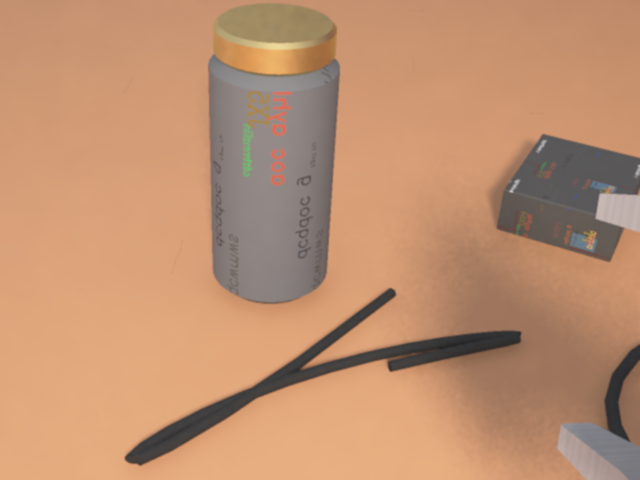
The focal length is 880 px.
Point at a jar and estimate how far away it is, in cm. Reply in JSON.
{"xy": [272, 149], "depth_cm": 39.3}
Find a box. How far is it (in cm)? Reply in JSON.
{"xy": [568, 196], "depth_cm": 50.0}
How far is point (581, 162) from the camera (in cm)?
53.5
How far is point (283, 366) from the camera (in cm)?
40.2
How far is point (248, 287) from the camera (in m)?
0.437
